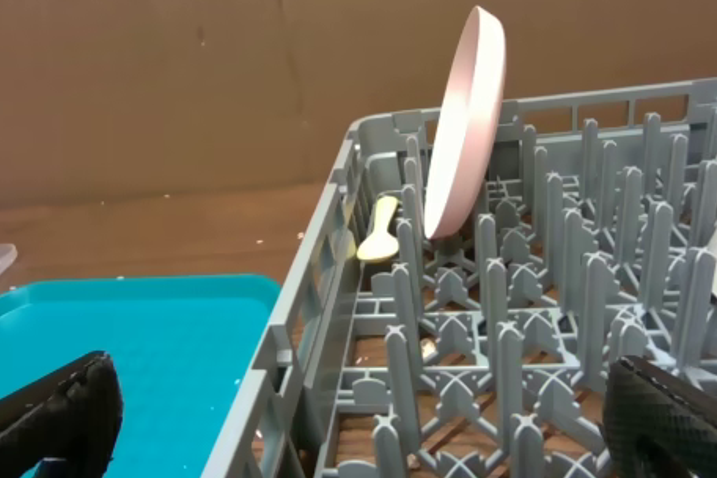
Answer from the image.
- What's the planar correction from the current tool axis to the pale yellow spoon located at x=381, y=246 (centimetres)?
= 1.5 to the right, 13.2 down
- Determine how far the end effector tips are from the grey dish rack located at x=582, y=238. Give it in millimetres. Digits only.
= 265
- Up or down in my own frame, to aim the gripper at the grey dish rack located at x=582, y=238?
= down
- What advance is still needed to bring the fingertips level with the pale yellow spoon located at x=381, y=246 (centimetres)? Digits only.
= 27.7
